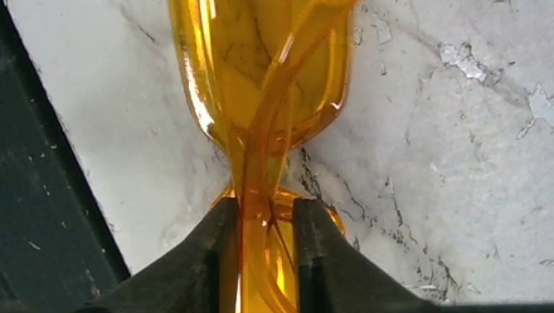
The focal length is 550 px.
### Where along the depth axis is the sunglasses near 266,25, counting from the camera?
13.6 cm.

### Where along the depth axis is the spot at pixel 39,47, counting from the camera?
14.9 cm.

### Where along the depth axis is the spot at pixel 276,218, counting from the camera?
15.4 cm.

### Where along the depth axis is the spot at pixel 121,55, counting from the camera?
14.8 cm.

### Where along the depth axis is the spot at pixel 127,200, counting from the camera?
17.1 cm.

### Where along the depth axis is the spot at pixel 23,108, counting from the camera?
16.0 cm.

